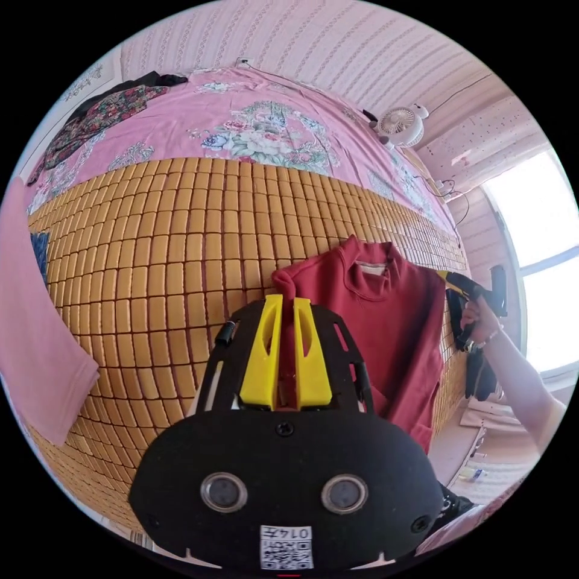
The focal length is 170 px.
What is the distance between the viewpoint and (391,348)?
0.912 feet

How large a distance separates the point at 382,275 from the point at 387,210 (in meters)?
0.223

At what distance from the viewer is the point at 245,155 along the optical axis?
24.5cm

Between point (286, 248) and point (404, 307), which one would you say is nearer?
point (286, 248)

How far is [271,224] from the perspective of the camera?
0.234 metres

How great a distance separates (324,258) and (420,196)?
0.708 metres

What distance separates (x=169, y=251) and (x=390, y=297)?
362mm

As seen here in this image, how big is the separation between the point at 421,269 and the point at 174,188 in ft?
1.757

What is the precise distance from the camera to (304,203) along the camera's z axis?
0.876ft

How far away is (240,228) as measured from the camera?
8.46 inches

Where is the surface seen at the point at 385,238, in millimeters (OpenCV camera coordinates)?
(210, -128, 338)

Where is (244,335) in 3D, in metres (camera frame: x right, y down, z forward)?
(-0.025, 0.021, 0.087)

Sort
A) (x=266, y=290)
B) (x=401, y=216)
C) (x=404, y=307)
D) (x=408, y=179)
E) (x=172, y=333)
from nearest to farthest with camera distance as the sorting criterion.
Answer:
(x=172, y=333) → (x=266, y=290) → (x=404, y=307) → (x=401, y=216) → (x=408, y=179)

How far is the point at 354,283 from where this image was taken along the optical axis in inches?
10.39

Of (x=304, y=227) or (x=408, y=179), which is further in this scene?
(x=408, y=179)

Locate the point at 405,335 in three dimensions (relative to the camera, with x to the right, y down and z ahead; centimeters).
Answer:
(23.1, 8.0, 29.7)

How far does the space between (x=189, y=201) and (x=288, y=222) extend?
149 mm

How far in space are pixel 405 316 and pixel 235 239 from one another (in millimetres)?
343

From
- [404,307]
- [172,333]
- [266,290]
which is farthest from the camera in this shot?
[404,307]

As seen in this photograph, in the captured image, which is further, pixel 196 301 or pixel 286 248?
pixel 286 248

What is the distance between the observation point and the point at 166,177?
7.11 inches

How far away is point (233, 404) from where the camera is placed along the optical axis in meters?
0.056

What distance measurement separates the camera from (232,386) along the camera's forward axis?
0.204ft
